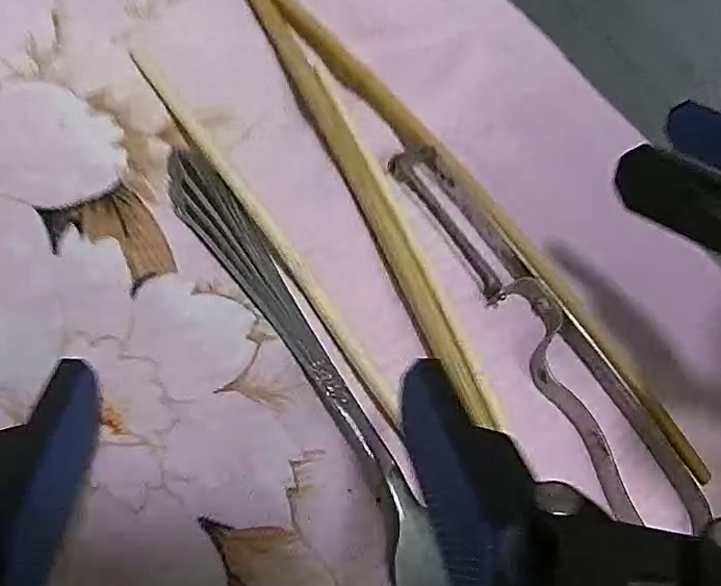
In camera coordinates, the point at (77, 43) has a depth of 0.180 metres.
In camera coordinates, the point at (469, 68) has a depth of 0.245 metres.
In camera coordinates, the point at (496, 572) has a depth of 0.074 metres.
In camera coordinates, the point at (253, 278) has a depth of 0.161 metres.
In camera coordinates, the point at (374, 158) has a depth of 0.196 metres.
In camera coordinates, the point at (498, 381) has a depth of 0.169 metres.
